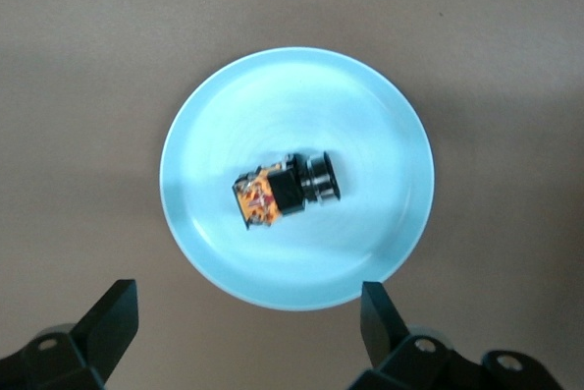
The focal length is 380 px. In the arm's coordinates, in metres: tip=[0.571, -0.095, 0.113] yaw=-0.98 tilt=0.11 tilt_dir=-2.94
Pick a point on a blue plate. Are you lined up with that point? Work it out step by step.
Blue plate: at (307, 100)
Where the gripper would land: (263, 224)
Gap right in the picture ≈ 0.031 m
Gap up in the picture ≈ 0.082 m
Picture right, in the arm's axes = (cos(yaw), sin(yaw)) = (cos(-0.98), sin(-0.98)) = (0.557, -0.830)
Picture up, in the arm's axes = (-sin(yaw), cos(yaw)) = (0.830, 0.557)
Move = gap right * picture right + gap up * picture up = 0.031 * (0.557, -0.830) + 0.082 * (0.830, 0.557) = (0.085, 0.020) m
Goal = tip + move = (0.571, -0.095) + (0.085, 0.020) = (0.656, -0.075) m
Distance to move = sqrt(0.085^2 + 0.020^2) = 0.087 m
Lined up (within 0.02 m)? 0.087 >= 0.02, so no
